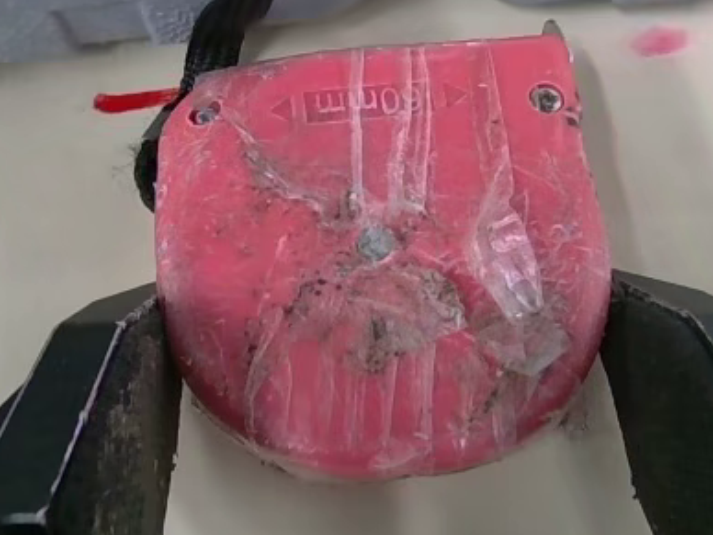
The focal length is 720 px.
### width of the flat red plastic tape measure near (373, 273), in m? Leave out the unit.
0.057

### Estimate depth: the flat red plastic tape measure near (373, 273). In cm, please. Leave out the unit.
8.6

